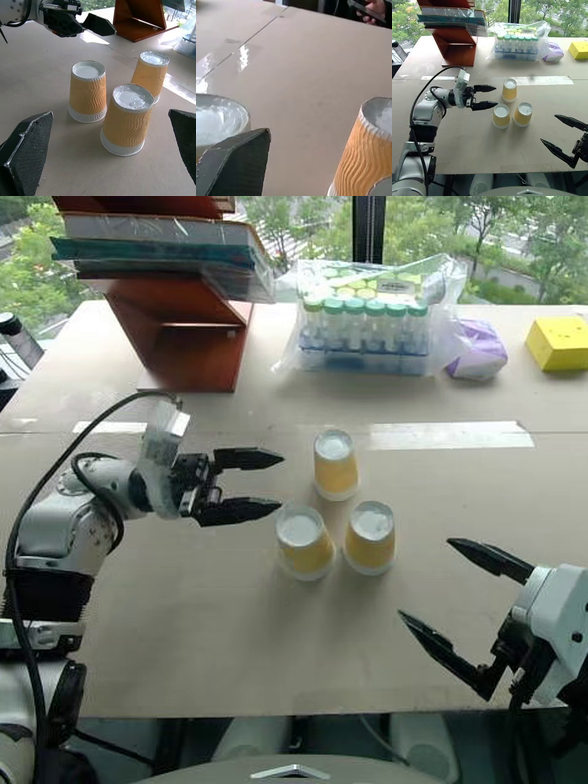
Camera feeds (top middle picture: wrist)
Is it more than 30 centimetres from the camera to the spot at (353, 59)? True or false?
True.
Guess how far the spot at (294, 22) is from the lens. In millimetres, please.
Roughly 640 millimetres.
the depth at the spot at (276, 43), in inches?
Roughly 20.5 inches.
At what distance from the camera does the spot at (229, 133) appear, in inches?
Roughly 6.6 inches.
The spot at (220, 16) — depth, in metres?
Roughly 0.602 metres.
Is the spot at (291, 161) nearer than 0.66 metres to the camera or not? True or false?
True.
